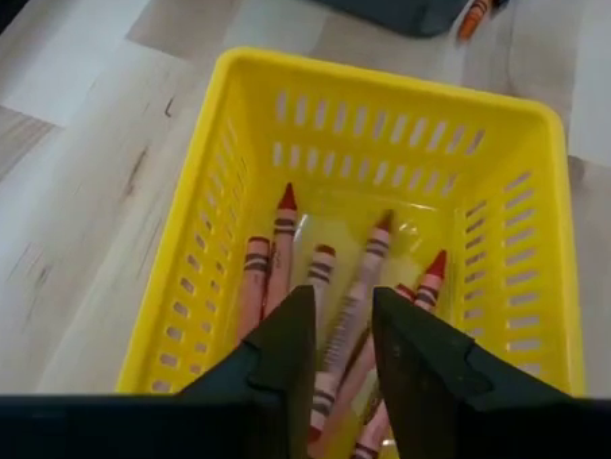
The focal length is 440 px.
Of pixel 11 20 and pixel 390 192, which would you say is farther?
pixel 11 20

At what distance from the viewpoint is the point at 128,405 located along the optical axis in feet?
0.113

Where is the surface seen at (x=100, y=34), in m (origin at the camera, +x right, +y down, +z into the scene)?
(-0.099, -0.094, 0.208)

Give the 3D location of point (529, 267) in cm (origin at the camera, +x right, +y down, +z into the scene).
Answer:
(6.9, 1.2, 13.4)

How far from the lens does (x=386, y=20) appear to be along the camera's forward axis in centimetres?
22.0

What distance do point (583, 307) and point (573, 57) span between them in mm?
137

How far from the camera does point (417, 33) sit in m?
0.221

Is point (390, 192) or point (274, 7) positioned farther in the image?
point (274, 7)

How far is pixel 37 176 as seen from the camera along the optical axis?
179 millimetres

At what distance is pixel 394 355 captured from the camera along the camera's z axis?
8.2 centimetres

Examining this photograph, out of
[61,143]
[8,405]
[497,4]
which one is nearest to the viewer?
[8,405]

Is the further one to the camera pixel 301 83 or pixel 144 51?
pixel 144 51

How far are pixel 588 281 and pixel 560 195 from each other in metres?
0.075

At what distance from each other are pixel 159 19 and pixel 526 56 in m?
0.189

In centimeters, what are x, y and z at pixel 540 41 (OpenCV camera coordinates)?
(12.6, -10.1, 23.2)

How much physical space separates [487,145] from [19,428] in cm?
15.4

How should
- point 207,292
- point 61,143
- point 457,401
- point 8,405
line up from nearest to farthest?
point 8,405, point 457,401, point 207,292, point 61,143

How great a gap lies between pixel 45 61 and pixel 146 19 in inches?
2.01

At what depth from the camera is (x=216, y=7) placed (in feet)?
0.726

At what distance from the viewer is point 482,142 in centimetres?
15.3

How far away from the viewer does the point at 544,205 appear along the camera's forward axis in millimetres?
134

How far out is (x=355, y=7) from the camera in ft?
0.719

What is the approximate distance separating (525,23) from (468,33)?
37 mm
